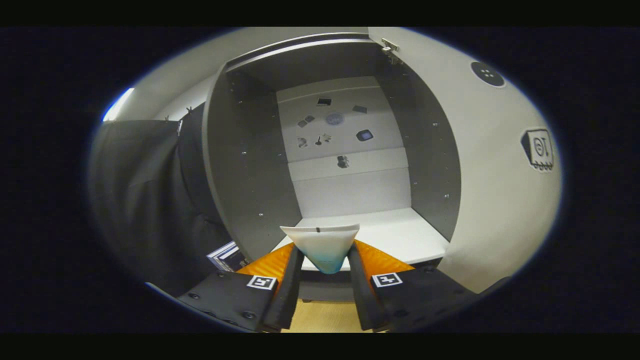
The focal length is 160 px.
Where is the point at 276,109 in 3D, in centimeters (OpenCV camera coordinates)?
(-16.6, -31.0, 50.2)

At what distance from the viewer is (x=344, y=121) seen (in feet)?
1.582

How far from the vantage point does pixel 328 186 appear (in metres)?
0.528

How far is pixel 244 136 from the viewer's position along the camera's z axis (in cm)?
32.5

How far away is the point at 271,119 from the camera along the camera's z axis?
460 mm

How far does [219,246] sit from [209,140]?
1024 mm

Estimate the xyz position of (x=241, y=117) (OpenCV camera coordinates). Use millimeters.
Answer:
(-190, -181, 311)

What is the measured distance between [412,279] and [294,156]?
0.521 m

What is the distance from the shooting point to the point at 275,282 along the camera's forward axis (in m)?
0.075

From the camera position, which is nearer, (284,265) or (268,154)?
(284,265)

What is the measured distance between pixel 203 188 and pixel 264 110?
76.4 cm

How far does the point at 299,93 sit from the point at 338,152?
0.934 ft

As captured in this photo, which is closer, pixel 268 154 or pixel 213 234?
pixel 268 154

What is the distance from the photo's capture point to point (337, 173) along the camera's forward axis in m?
0.515

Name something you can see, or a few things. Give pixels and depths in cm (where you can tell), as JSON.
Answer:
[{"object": "back panel", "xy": [345, 129], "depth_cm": 48.8}, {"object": "hinge", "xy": [390, 50]}, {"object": "cabinet door", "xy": [489, 190]}, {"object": "small striped box", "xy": [227, 255]}, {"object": "white shelf floor", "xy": [400, 234]}]

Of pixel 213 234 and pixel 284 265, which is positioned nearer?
pixel 284 265

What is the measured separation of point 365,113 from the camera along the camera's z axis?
18.26 inches

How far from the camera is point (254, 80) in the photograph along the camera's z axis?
1.180 feet
